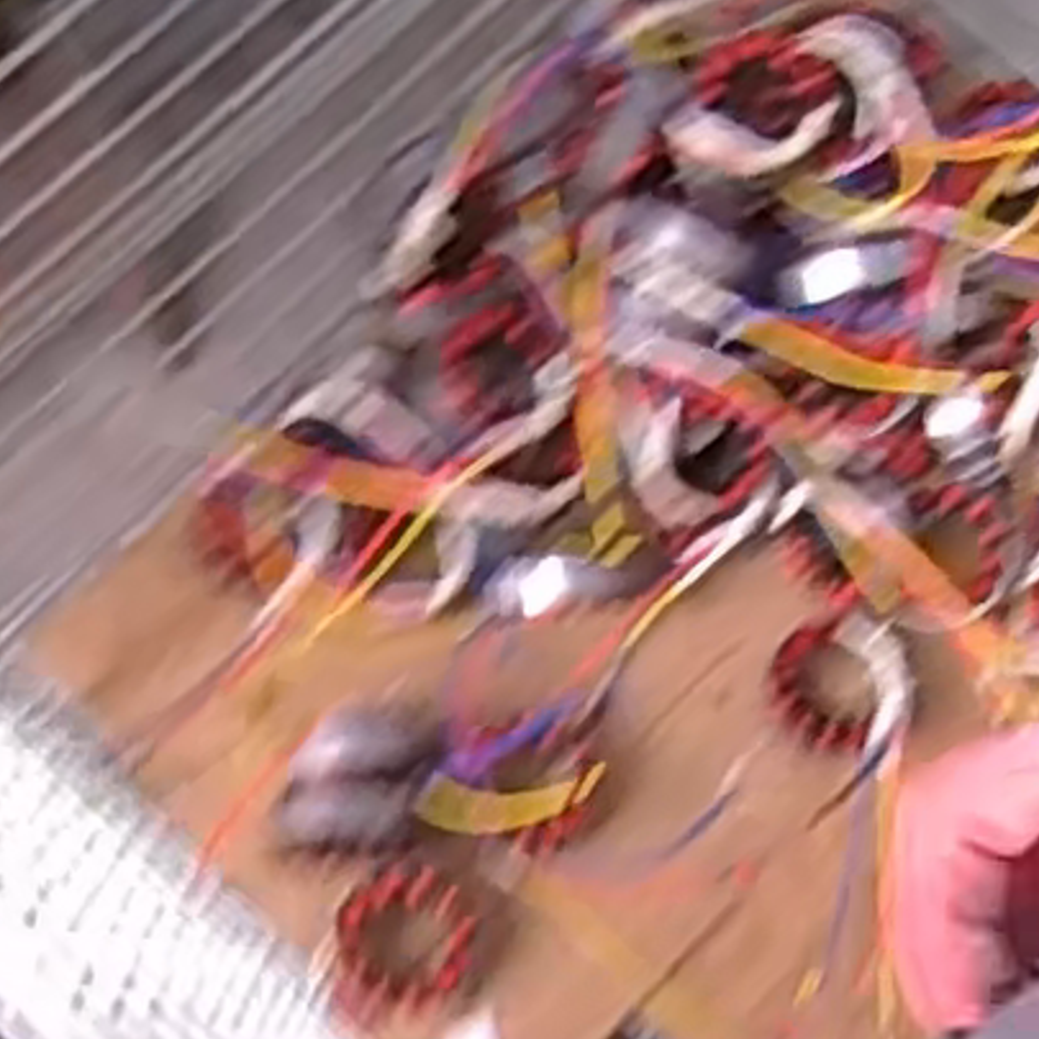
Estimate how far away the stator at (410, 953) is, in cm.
106.3
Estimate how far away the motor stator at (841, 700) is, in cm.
110.1
